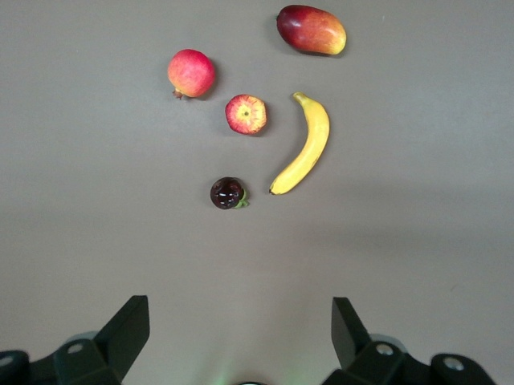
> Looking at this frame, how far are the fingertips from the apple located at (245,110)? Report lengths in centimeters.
41.6 centimetres.
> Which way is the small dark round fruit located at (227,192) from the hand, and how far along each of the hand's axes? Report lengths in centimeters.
Left: 4.8 centimetres, up: 3.4 centimetres, forward: 40.6 centimetres.
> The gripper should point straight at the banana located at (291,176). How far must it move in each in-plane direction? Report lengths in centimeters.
Right: 6.8 centimetres, up: 6.3 centimetres.
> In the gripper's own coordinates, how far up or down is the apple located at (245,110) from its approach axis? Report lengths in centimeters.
Up: 17.4 centimetres.
